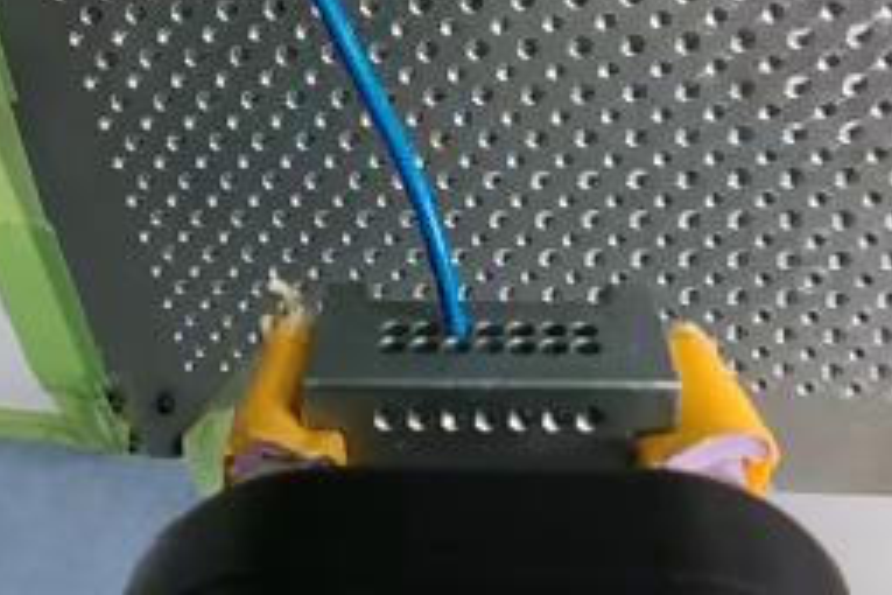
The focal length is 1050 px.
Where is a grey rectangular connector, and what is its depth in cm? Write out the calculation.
Pixel: (491, 393)
Edges: (306, 374), (676, 374)
Size in the image = 676 − 306 = 370 px
Physical size ≈ 4.4 cm
Depth = focal length × physical size / size in the image = 1050 × 4.4 / 370 = 12.5 cm
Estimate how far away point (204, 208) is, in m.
0.48
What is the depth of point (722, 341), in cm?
46.7
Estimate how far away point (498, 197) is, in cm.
44.6
